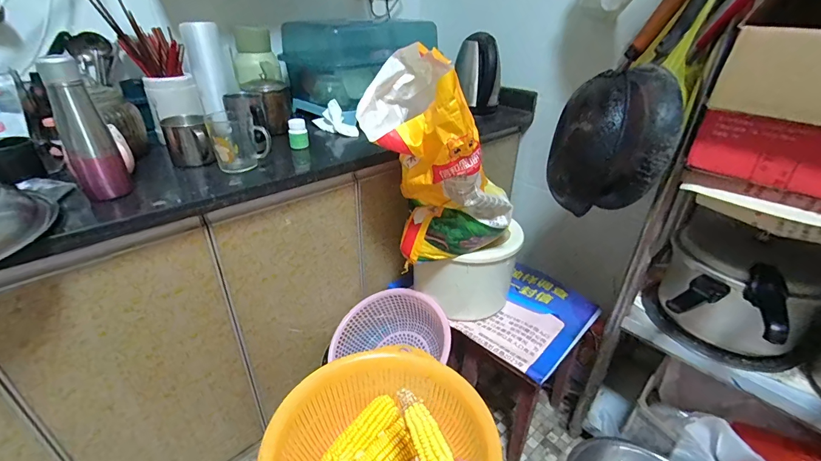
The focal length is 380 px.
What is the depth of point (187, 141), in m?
0.746
